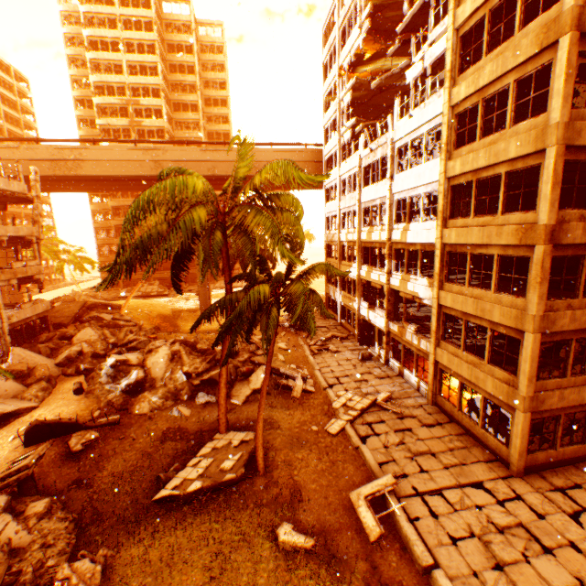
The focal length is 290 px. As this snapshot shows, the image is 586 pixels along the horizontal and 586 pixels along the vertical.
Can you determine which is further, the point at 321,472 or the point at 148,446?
the point at 148,446

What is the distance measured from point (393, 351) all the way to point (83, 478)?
1812cm

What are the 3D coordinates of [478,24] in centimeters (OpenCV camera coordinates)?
(732, -1061, 1157)

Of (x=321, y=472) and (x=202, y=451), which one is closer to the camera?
(x=321, y=472)

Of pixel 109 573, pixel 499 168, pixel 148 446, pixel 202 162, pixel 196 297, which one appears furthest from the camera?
pixel 196 297

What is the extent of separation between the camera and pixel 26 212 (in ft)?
186

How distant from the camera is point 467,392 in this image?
650 inches

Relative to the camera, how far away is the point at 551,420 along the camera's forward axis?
1316 centimetres

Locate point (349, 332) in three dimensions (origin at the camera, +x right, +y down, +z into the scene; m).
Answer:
(5.36, 3.79, 27.88)

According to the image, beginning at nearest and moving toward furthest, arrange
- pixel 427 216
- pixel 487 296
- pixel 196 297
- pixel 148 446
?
pixel 487 296, pixel 148 446, pixel 427 216, pixel 196 297

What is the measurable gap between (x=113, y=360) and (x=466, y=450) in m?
19.4

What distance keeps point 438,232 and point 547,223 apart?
16.8ft

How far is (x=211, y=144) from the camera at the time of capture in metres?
32.5

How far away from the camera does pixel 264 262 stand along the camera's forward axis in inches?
429

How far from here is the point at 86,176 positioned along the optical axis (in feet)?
103

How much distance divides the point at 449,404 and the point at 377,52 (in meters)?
27.3

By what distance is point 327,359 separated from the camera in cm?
2219

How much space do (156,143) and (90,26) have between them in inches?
1237

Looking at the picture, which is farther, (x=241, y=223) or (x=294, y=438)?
(x=294, y=438)

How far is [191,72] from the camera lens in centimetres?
5359

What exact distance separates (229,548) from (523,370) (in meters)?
11.2

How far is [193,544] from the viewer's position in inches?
318

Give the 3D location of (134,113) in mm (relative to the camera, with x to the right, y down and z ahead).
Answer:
(-24754, -27893, 45656)
